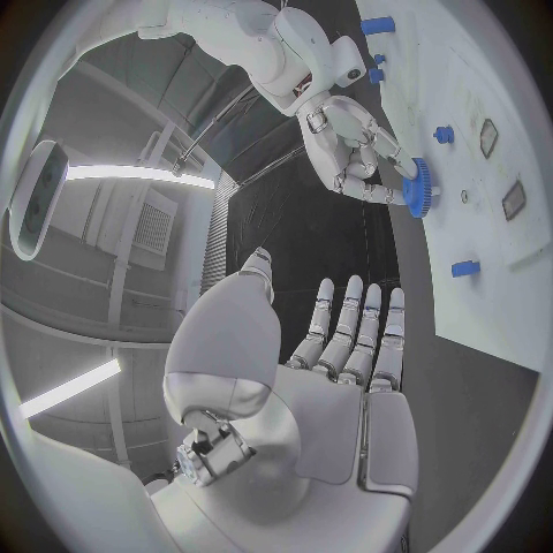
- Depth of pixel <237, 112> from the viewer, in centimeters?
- 86 centimeters.
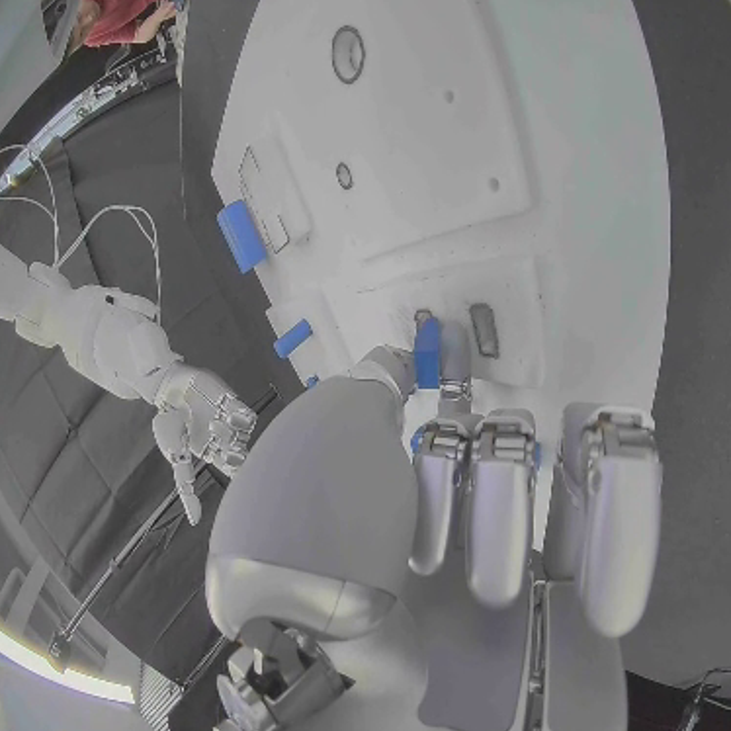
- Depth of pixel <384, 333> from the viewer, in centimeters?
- 17 centimeters.
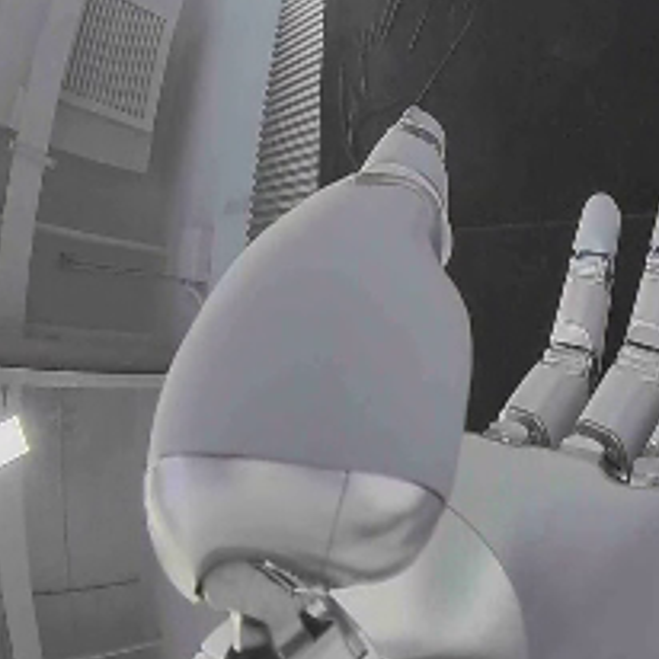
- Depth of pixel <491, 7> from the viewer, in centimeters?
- 79 centimeters.
